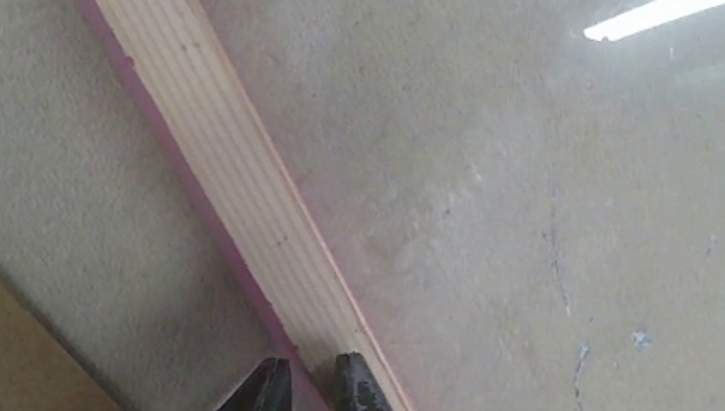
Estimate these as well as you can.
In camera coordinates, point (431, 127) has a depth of 17.5 centimetres.
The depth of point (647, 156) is 20.5 centimetres.
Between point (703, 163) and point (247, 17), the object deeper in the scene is point (703, 163).
